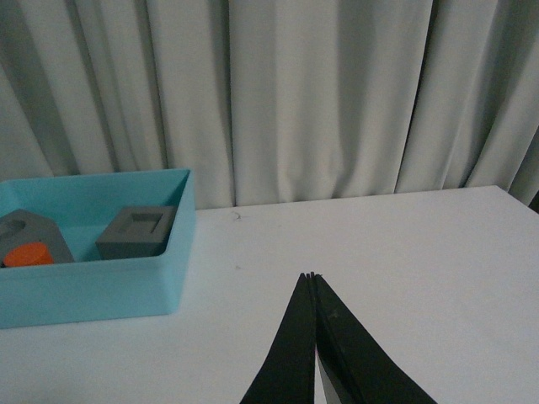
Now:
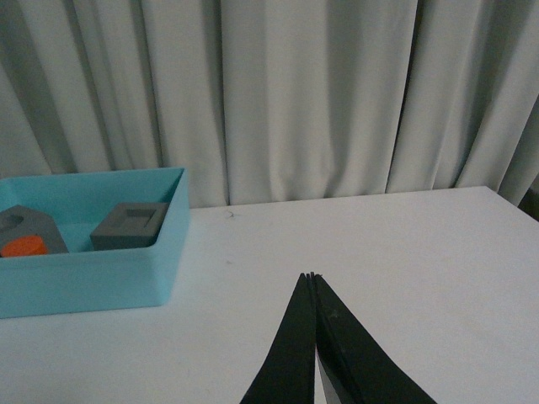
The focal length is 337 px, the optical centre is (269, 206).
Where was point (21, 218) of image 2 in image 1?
[23, 223]
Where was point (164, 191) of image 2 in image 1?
[170, 193]
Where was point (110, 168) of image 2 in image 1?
[114, 169]
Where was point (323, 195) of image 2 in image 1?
[332, 196]
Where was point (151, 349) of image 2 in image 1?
[161, 361]
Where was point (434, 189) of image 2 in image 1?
[444, 189]
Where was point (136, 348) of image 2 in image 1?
[145, 359]
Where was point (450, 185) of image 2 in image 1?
[460, 185]
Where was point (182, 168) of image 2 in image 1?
[188, 170]
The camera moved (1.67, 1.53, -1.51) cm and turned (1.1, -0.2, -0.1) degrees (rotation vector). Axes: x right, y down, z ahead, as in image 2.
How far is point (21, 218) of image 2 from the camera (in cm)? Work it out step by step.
In image 1: (23, 223)
Lens distortion: small
Corrected for the turn = (23, 223) rotated by (-1.1, 0.2, 0.1) degrees = (24, 229)
Disparity in y = 229 - 218 = 11 px
Pixels from centre = 229 - 206 = 23 px
Depth = (focal length × move down - pixels from centre × move ahead) / disparity = (337 × 1.53 - 23 × (-1.51)) / 11 = (515.61 - (-34.73)) / 11 = 550.34 / 11 = 50.0 cm
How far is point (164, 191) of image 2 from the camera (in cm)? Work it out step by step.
In image 1: (170, 193)
Lens distortion: small
Corrected for the turn = (170, 193) rotated by (-1.1, 0.2, 0.1) degrees = (171, 199)
Disparity in y = 199 - 191 = 8 px, too small to triangulate
Depth ≈ 60.9 cm
